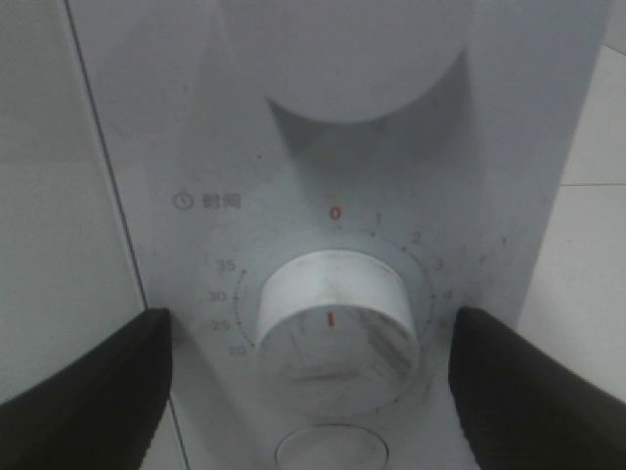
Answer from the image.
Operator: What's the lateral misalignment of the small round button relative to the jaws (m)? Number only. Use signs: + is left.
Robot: -0.005
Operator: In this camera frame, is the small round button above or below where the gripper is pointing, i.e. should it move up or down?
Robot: down
